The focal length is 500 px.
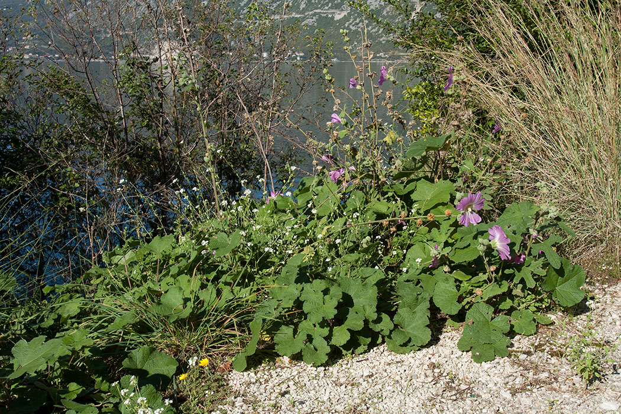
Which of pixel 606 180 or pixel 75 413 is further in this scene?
pixel 606 180

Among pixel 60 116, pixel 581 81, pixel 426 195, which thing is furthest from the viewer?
pixel 60 116

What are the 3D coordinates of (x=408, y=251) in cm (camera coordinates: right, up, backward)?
(48, -22, -242)

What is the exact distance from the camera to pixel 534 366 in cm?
197

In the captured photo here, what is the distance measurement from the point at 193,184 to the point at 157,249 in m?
3.48

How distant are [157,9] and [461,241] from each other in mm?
4212

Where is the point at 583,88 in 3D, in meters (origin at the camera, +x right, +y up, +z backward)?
(1.66, 0.72, -3.02)

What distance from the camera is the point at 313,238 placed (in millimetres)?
2607

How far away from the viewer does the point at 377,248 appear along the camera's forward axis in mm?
2611

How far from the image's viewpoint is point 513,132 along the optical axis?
318 cm

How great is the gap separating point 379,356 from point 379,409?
34cm

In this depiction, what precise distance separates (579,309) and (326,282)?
1.24m

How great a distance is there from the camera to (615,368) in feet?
6.29

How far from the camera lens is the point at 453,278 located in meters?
2.17

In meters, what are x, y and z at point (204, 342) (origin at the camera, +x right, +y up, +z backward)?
(-0.46, -0.59, -2.17)

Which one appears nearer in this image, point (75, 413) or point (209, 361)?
point (75, 413)

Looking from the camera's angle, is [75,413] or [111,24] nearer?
[75,413]

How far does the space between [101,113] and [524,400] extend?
476 cm

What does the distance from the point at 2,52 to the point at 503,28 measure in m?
4.78

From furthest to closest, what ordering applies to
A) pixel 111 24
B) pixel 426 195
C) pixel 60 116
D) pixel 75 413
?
pixel 60 116 > pixel 111 24 > pixel 426 195 > pixel 75 413

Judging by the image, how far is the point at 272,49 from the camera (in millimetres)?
5574

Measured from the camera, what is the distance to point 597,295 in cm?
245

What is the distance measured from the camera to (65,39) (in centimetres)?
500
